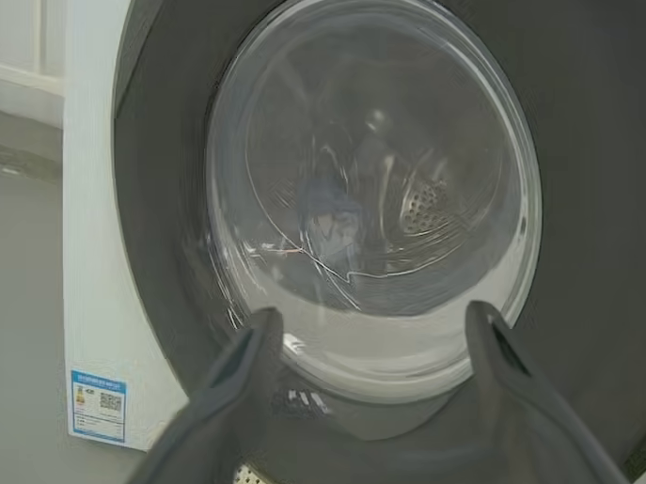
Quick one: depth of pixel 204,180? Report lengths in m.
0.430 meters.
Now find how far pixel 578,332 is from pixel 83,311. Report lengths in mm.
486 millimeters.
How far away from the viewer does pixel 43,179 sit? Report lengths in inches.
46.5 inches.
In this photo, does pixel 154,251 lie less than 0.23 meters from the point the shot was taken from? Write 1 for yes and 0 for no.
0
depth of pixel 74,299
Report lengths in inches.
20.4 inches.
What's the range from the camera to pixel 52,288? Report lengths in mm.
857 millimeters.
